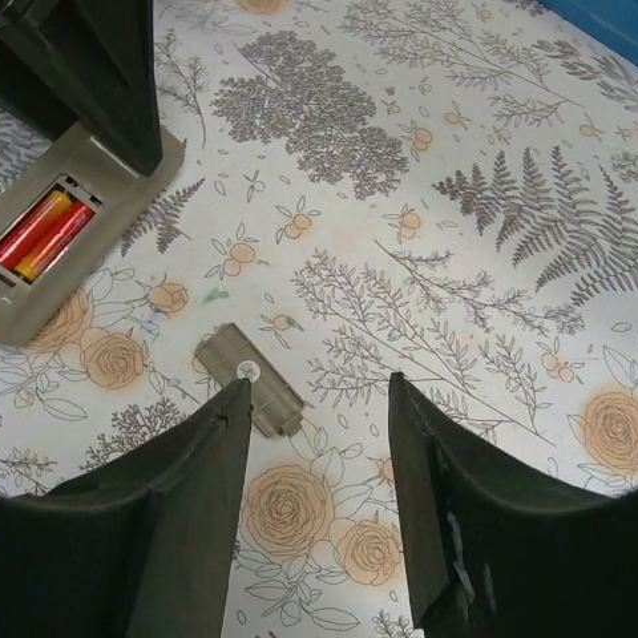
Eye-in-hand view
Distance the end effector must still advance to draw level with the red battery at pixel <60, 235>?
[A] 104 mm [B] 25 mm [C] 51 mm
A

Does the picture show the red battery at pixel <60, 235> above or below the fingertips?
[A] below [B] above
B

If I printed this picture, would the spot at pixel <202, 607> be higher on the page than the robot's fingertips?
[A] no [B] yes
A

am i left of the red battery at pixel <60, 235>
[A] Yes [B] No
B

